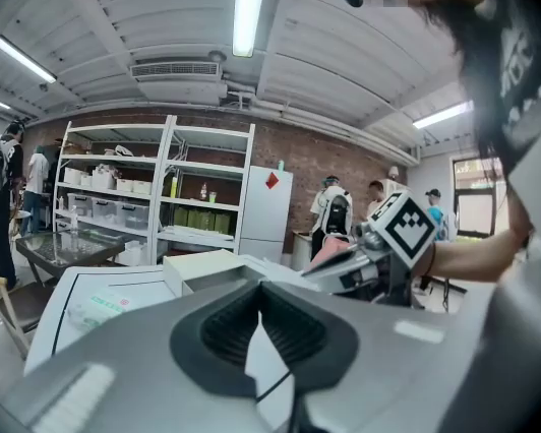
Query: Depth check: which is nearer the camera, the spot at pixel x=362, y=229 or the spot at pixel x=367, y=274? Tell me briefly.
Result: It's the spot at pixel x=367, y=274.
Query: In three-dimensional space, how far apart are the spot at pixel x=204, y=170 and the spot at pixel x=367, y=274? Measure in cm. Tell me briefly.
Result: Straight line: 194 centimeters.
Query: The spot at pixel x=315, y=115 is how far from the camera? Measure in cm. Tell me briefly.
Result: Approximately 205 centimeters.
Query: What depth would a depth sensor at the camera report for the spot at pixel x=175, y=95? Measure in cm. Tell me briefly.
Result: About 166 centimeters.
Query: How far does the camera sit from the spot at pixel x=185, y=83? Measure in cm. Tell me briefly.
Result: Close to 145 centimeters.
Query: what is distance of the spot at pixel x=204, y=170 to the camera
Measure in cm. Tell me briefly.
Result: Depth: 175 centimeters.
Query: Is the spot at pixel x=226, y=186 more than 500 centimeters from where the picture was taken? Return a boolean.
Result: False
